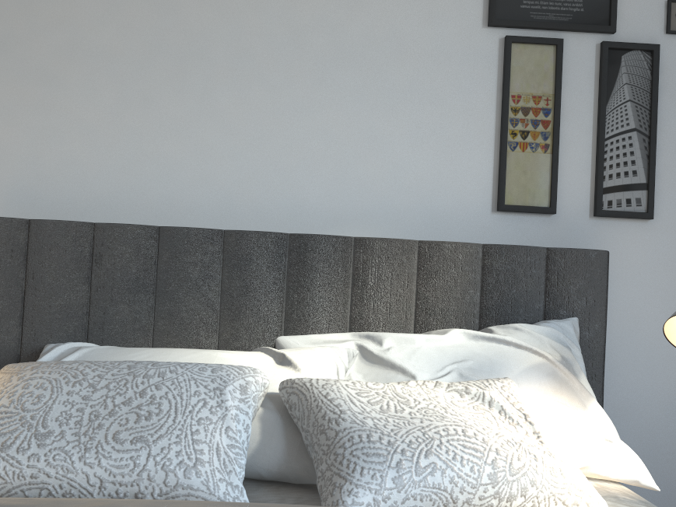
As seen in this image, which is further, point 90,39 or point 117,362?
point 90,39

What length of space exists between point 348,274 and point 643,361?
890 millimetres

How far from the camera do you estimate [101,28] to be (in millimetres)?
1986

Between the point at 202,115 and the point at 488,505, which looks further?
the point at 202,115

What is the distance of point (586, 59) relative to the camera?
2000mm

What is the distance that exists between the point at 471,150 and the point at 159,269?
925 millimetres

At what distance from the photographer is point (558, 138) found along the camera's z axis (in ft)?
6.45

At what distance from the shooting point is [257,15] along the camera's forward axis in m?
2.00

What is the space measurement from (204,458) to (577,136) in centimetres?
144

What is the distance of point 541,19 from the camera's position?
6.55 ft

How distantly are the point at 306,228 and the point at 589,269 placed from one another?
2.52 ft

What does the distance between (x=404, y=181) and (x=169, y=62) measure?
75 cm

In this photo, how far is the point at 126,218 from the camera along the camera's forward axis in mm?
1951

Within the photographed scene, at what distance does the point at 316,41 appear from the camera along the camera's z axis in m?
1.99

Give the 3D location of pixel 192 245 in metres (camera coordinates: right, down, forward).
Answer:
(-0.38, -0.02, 1.78)

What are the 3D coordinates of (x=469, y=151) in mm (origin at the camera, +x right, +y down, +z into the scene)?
(375, -292, 1979)

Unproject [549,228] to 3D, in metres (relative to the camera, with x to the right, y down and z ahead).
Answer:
(0.60, -0.07, 1.97)

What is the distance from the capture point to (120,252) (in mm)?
1779

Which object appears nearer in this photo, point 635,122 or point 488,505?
point 488,505

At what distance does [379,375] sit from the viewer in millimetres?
1620

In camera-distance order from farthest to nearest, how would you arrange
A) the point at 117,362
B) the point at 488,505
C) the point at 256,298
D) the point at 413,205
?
the point at 413,205, the point at 256,298, the point at 117,362, the point at 488,505

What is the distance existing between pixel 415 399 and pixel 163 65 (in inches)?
49.4

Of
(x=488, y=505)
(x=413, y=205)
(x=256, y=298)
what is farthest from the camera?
(x=413, y=205)
